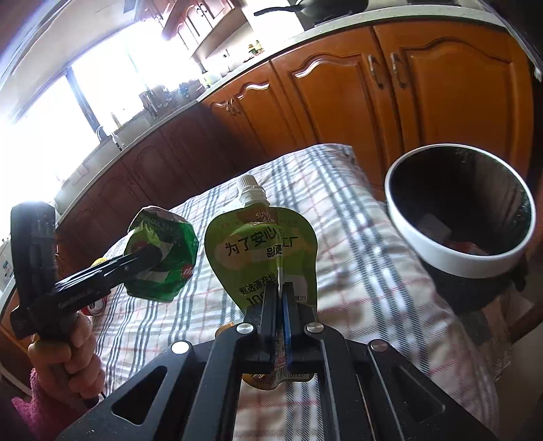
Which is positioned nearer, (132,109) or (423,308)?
(423,308)

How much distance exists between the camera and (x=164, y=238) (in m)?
0.172

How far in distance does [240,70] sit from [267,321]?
1.075m

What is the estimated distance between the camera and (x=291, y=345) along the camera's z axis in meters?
0.071

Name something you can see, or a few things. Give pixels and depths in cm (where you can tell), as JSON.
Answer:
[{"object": "white-rimmed black bin", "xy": [457, 261]}, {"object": "red can", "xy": [96, 307]}, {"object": "green spouted drink pouch", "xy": [261, 251], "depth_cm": 12.3}]

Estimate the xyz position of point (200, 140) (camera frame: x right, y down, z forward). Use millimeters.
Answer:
(-571, -696, 1390)

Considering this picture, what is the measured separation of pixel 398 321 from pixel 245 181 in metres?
0.154

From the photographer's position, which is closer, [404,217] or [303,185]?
[404,217]

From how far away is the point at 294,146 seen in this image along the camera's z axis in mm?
972

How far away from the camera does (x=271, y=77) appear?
0.706 m

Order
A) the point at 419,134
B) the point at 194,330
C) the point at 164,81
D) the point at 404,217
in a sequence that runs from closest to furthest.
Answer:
1. the point at 404,217
2. the point at 194,330
3. the point at 419,134
4. the point at 164,81

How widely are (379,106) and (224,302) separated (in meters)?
0.673

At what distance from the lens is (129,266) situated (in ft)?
0.464

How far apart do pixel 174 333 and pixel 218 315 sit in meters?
0.069

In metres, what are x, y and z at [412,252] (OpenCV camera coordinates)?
(0.127, 0.019, 0.165)

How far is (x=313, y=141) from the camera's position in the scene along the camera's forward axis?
85.5cm

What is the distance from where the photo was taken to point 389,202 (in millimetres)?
196

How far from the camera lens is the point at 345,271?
189 millimetres
